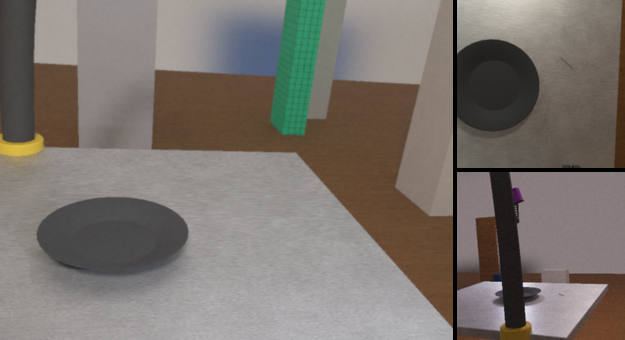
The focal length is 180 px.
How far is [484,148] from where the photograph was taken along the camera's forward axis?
16.23 inches

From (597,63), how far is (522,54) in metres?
0.207

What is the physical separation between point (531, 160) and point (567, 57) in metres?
0.277

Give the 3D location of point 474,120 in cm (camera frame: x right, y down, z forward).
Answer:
(-14.5, 7.9, 38.8)

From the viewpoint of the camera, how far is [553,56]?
17.70 inches

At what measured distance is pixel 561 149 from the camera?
0.467 meters

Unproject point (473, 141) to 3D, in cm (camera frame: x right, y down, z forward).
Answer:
(-15.5, 13.1, 40.5)

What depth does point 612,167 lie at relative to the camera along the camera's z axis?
1.684 feet

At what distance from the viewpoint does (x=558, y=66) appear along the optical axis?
1.490 ft

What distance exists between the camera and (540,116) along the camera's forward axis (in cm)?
44.7

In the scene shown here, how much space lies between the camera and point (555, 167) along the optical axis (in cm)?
46.4

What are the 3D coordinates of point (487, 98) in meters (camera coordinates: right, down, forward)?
(-0.121, 0.034, 0.406)

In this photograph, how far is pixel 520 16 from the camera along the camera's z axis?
423 mm

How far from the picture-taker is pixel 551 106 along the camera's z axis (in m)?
0.454
